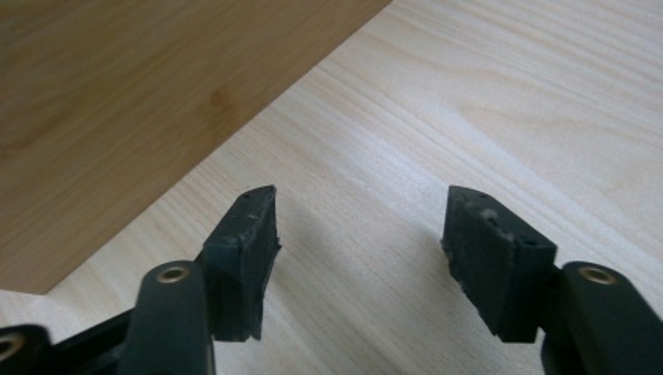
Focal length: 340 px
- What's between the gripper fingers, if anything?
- Nothing, just the bare surface
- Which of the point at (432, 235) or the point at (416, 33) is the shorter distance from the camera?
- The point at (432, 235)
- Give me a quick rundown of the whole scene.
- The gripper's two dark jaws come in from the bottom left and bottom right, open and not holding anything. Behind them is a light wood-grain surface with no loose items on it. A darker brown wooden panel or board with a straight edge fills the upper left corner.
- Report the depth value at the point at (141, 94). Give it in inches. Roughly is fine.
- About 4 inches
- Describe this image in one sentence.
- A wrist camera view shows two dark gripper fingers held open over a pale wood-grain surface, with a browner wooden piece at the upper left.
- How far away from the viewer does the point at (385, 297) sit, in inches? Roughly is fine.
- About 4 inches
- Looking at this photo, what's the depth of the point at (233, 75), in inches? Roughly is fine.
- About 5 inches
